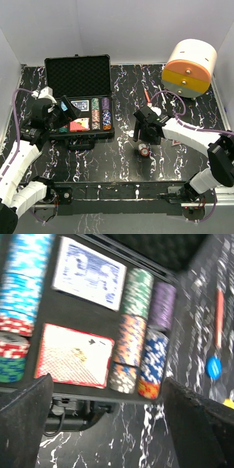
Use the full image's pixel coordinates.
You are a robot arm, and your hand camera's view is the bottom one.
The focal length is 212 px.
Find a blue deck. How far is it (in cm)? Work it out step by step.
Position in the image: (89, 273)
Edges: (57, 262), (123, 285)
Size in the image = √((123 − 57)² + (285 − 262)²) = 70 px
Real size ≈ 9.4 cm
Depth = focal length × real size ÷ size in the image = 212 × 9.4 ÷ 70 = 28.5 cm
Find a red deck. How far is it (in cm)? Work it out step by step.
Position in the image: (74, 356)
Edges: (39, 350), (109, 363)
Size in the image = √((109 − 39)² + (363 − 350)²) = 71 px
Real size ≈ 9.1 cm
Depth = focal length × real size ÷ size in the image = 212 × 9.1 ÷ 71 = 27.2 cm
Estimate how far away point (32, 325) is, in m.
0.23
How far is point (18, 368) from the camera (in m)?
0.23
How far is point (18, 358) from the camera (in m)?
0.22
